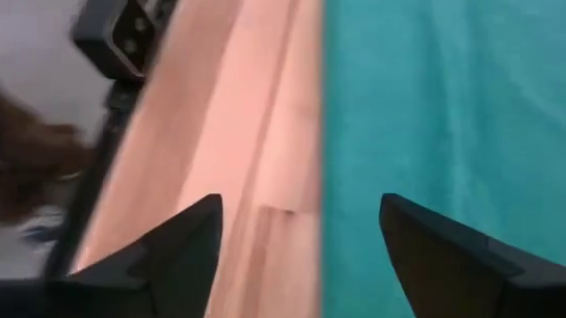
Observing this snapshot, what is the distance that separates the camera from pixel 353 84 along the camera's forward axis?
9.02 inches

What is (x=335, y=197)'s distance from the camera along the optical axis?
20.2cm

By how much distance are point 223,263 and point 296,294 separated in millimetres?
44

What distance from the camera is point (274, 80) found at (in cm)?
23.5

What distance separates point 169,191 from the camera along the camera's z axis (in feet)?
0.686

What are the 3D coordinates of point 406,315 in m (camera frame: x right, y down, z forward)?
(0.064, 0.081, 0.177)

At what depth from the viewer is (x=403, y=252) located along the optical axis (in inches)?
3.66

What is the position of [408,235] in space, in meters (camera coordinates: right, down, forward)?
(0.033, 0.020, 0.090)

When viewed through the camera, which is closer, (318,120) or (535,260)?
(535,260)

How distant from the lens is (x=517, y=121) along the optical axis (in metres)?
0.213

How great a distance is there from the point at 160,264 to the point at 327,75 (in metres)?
0.196

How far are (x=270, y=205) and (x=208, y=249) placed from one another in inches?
4.58

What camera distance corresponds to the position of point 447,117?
21.7 cm

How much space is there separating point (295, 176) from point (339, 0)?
0.146 m

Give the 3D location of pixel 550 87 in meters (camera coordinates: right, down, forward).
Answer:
(0.174, -0.046, 0.220)

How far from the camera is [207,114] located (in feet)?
0.747

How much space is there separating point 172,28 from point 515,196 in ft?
0.848

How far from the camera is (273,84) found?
234mm

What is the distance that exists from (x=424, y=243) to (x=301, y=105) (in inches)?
6.16

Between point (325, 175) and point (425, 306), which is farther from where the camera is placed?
point (325, 175)

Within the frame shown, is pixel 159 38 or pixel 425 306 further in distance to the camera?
pixel 159 38
